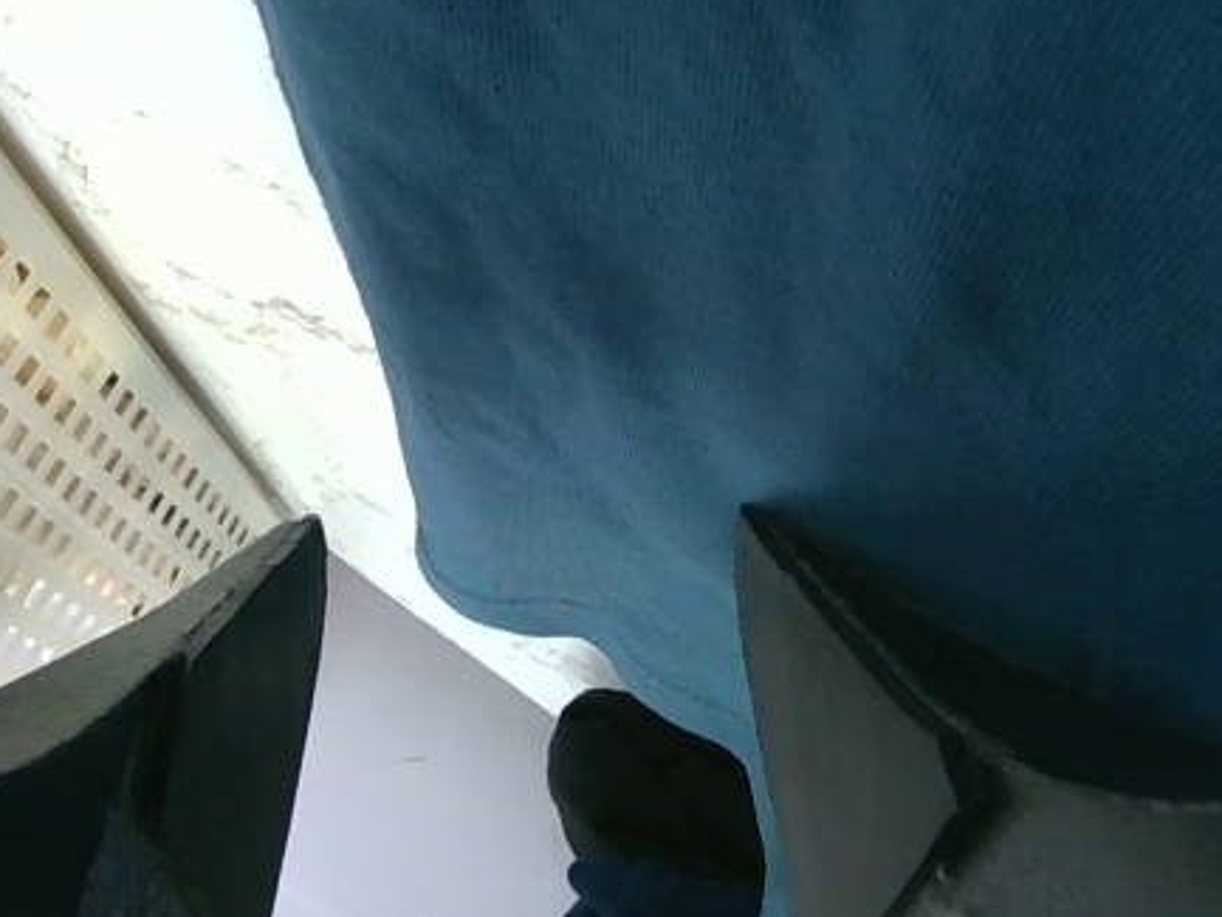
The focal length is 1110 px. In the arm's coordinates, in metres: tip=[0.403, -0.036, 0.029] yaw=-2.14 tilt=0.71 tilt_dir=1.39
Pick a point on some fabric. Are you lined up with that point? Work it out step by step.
Fabric: at (876, 128)
Spot straight below the gripper: (579, 474)
Gap right in the image ≈ 0.018 m
Gap up in the image ≈ 0.079 m
Image right, in the arm's axes = (cos(yaw), sin(yaw)) = (cos(-2.14), sin(-2.14)) = (-0.539, -0.842)
Image up, in the arm's axes = (-sin(yaw), cos(yaw)) = (0.842, -0.539)
Move = gap right × image right + gap up × image up = 0.018 × (-0.539, -0.842) + 0.079 × (0.842, -0.539) = (0.057, -0.058) m
Target = tip + move = (0.403, -0.036) + (0.057, -0.058) = (0.460, -0.094) m
Distance to move = √(0.057² + (-0.058)²) = 0.081 m
Lined up (within 0.02 m)? 0.081 ≥ 0.02, so no
